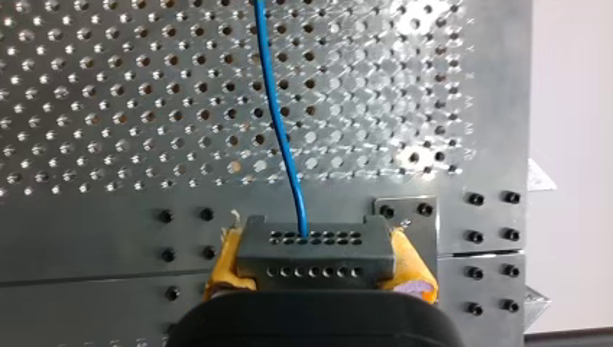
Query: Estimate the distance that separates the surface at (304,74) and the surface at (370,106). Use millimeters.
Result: 56
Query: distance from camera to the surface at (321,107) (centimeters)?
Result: 32.9
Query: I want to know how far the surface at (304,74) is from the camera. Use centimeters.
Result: 32.5
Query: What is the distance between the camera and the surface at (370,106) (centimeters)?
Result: 33.2
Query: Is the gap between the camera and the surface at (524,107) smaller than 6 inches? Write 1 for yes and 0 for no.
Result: 0
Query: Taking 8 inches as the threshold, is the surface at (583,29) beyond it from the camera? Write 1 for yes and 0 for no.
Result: 1
